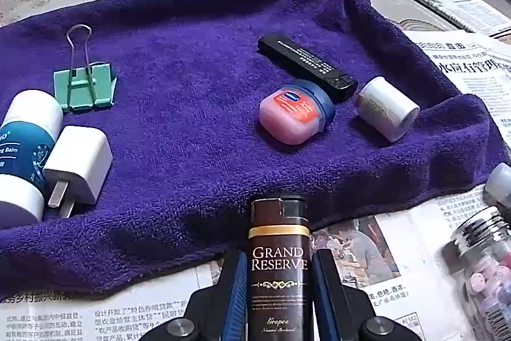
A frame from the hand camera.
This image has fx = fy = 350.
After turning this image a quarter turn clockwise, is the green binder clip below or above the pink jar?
above
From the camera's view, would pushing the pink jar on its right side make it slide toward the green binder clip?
yes
